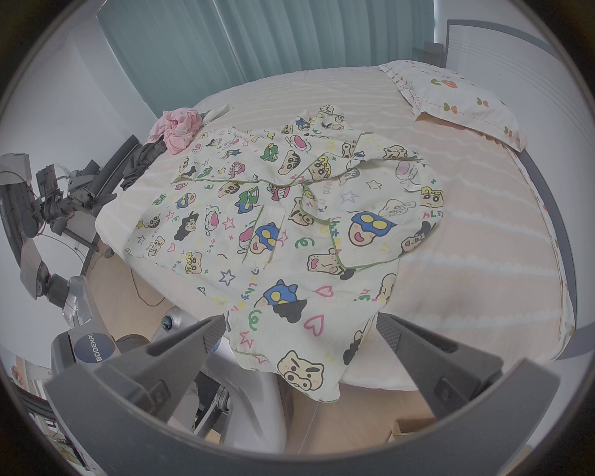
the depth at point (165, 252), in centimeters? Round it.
26
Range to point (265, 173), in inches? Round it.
11
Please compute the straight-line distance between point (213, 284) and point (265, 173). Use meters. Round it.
0.21
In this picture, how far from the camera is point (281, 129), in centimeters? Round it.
37
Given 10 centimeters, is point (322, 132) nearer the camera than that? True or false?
false
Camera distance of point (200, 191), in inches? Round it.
12
